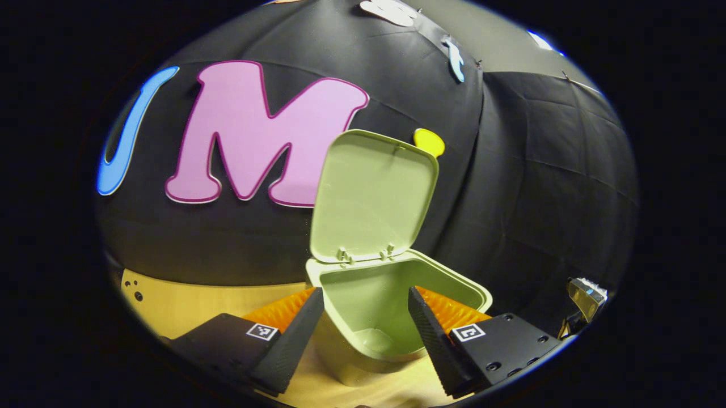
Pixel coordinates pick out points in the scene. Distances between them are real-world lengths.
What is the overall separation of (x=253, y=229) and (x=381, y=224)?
0.250 metres

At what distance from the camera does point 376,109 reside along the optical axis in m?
0.348

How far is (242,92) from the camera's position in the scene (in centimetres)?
19.4

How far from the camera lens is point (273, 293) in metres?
0.418

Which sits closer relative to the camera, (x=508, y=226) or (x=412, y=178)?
(x=412, y=178)

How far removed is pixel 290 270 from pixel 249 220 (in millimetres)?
180

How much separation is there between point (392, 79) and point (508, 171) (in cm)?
58.3

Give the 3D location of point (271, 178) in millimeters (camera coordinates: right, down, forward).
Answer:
(-165, -61, 295)

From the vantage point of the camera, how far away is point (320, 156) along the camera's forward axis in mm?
326

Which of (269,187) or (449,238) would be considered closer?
(269,187)

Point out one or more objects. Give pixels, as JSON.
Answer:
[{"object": "bin", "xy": [453, 277]}]

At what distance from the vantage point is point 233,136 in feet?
0.736

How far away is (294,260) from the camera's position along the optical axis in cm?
38.9

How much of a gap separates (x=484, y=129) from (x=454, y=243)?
600mm

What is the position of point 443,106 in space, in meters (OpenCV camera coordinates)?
(0.263, -0.375, 0.459)

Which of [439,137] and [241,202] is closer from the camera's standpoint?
[241,202]

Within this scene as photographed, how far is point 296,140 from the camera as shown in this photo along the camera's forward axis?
0.952 feet

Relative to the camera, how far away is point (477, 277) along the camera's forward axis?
609 mm
